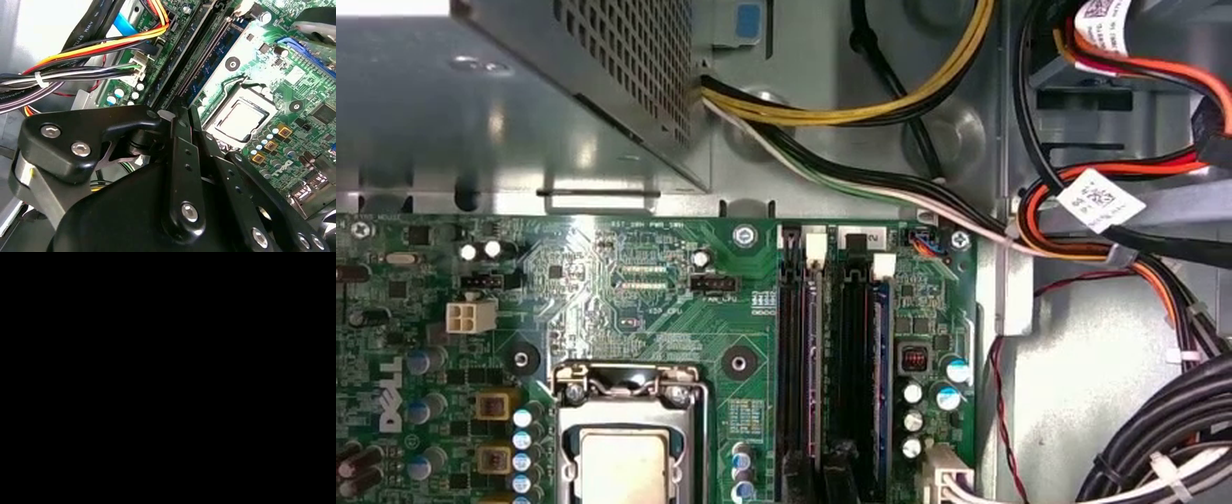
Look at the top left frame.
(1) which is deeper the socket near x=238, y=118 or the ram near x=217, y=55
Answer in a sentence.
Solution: Of the socket near x=238, y=118 and the ram near x=217, y=55, the one with the larger depth is the socket.
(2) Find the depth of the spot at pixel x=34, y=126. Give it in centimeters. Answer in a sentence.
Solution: From where the picture was taken, the spot at pixel x=34, y=126 is about 7.2 centimeters away.
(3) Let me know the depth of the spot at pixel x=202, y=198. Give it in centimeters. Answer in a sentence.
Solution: In camera coordinates, the spot at pixel x=202, y=198 has a depth of 7.3 centimeters.
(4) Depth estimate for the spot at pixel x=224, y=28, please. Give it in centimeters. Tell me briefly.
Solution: The spot at pixel x=224, y=28 sits 14.8 centimeters from the camera.
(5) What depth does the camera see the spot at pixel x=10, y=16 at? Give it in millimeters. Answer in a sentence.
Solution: The camera is separated from the spot at pixel x=10, y=16 by 165 millimeters.
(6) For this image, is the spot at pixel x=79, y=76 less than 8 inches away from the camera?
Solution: Yes.
